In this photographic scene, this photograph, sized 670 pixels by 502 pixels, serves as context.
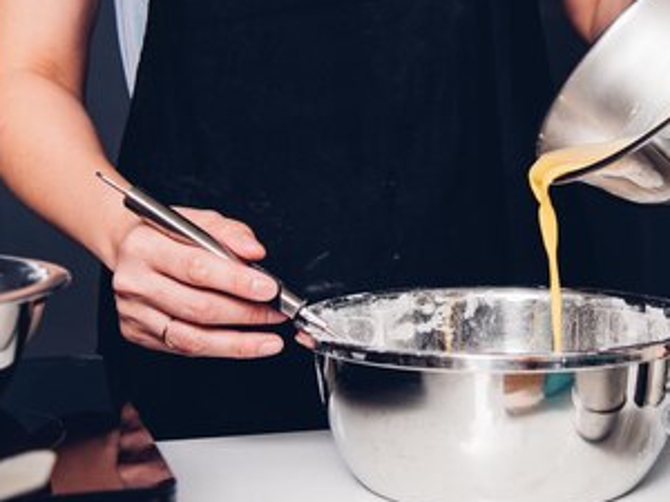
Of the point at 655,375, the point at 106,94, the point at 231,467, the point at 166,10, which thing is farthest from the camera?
the point at 106,94

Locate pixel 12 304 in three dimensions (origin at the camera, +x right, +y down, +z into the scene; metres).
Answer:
(-0.20, 0.03, 0.87)

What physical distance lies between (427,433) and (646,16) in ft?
1.71

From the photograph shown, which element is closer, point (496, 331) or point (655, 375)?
point (655, 375)

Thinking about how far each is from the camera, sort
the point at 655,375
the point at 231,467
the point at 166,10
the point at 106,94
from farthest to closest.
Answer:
1. the point at 106,94
2. the point at 166,10
3. the point at 231,467
4. the point at 655,375

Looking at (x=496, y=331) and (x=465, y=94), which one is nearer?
(x=496, y=331)

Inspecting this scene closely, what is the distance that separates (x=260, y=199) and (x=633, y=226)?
1184 millimetres

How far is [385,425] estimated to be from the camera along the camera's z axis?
0.97m

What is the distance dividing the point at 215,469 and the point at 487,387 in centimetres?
30

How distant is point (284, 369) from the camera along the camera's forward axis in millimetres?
1486

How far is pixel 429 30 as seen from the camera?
5.02ft

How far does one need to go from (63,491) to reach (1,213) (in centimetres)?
169

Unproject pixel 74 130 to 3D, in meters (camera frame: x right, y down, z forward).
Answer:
(-0.26, -0.12, 1.37)

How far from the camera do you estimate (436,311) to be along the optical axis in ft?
3.86

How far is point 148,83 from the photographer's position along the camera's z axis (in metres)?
1.52

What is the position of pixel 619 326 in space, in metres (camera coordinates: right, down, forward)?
(0.24, 0.06, 1.14)

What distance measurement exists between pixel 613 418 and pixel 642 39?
0.46 m

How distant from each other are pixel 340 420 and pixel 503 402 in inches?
5.9

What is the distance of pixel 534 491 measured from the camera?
96 cm

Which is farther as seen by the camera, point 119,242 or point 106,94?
point 106,94

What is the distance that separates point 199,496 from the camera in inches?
41.4

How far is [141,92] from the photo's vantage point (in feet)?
4.97

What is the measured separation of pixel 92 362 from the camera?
1261 millimetres
